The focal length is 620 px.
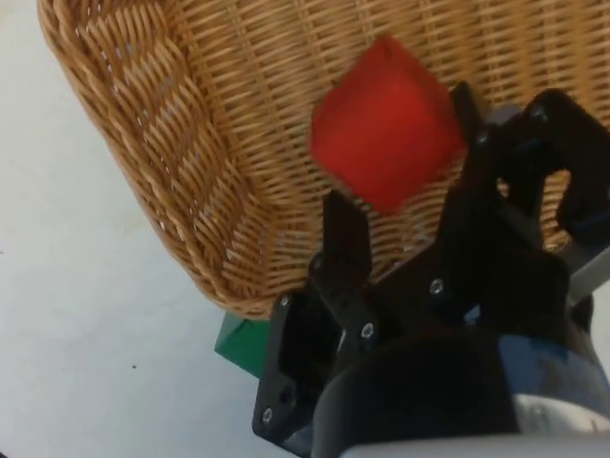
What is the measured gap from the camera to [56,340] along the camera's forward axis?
0.424 metres

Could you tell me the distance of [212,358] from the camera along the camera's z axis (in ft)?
1.371

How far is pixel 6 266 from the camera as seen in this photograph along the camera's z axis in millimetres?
395

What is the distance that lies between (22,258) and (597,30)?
0.340 meters

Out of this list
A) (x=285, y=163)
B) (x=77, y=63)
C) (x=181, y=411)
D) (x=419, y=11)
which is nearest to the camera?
(x=77, y=63)

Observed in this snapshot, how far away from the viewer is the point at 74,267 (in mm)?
389

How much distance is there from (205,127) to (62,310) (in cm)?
18.1

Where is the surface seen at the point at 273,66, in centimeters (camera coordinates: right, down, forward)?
(-1.5, -7.7, 29.8)

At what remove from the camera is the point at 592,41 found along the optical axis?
0.912 ft

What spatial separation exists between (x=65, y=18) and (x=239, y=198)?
12.2 cm

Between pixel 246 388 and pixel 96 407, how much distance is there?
0.380 ft

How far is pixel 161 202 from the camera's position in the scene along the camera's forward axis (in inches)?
11.25

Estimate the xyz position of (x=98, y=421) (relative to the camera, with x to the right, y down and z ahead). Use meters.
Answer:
(-0.153, 0.143, 0.463)

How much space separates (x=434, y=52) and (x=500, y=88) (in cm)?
3.6

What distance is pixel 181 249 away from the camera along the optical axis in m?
0.299

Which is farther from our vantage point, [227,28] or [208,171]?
[208,171]

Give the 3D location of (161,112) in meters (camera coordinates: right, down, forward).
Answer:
(-0.066, -0.053, 0.288)

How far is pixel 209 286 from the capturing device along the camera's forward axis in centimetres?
31.3

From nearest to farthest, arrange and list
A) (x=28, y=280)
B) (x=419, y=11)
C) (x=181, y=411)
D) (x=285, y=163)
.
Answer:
1. (x=419, y=11)
2. (x=285, y=163)
3. (x=28, y=280)
4. (x=181, y=411)

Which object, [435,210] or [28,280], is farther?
[28,280]

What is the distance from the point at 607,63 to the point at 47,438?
453 millimetres

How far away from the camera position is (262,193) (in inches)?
13.12

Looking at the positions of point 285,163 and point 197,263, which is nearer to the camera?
point 197,263
